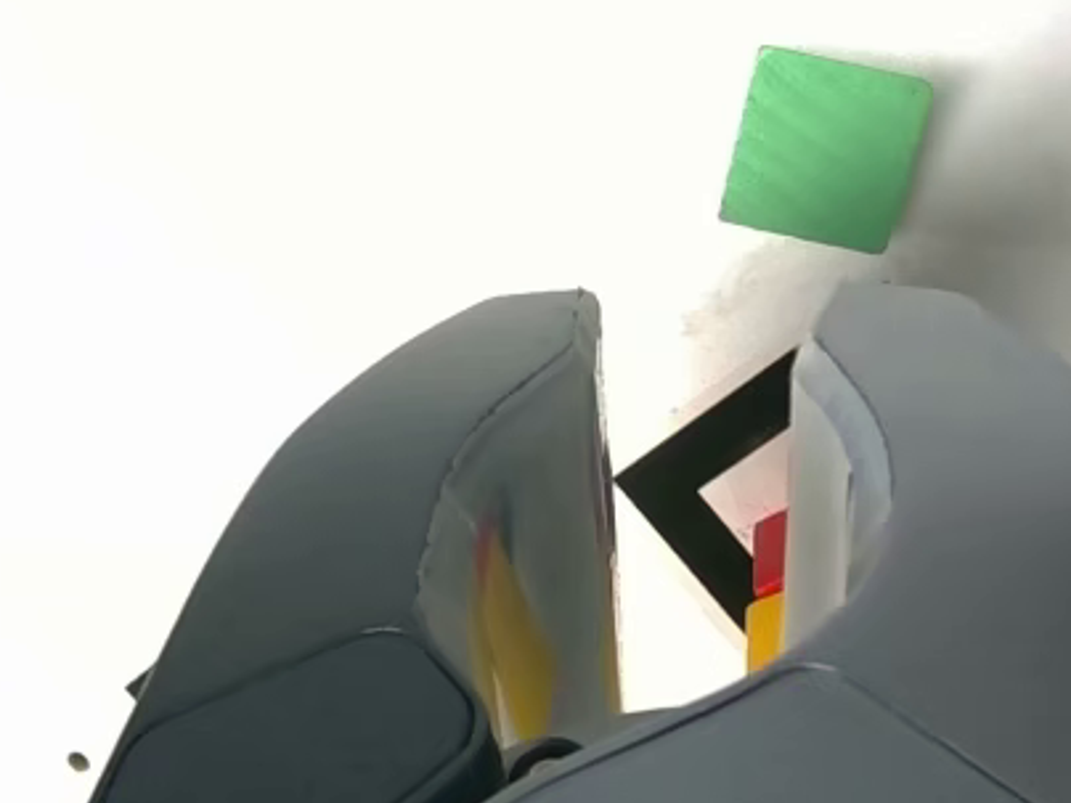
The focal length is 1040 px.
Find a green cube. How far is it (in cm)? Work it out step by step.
Location: (833, 131)
Edge pixels: (807, 239), (846, 63)
Span in the image = sqrt((846 - 807)**2 + (239 - 63)**2) = 180 px
Physical span ~ 4.0 cm
Depth = focal length * physical span / span in the image = 1040 * 4.0 / 180 = 23.1 cm
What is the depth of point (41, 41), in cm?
28.9
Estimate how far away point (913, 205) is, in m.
0.270
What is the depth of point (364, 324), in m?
0.304
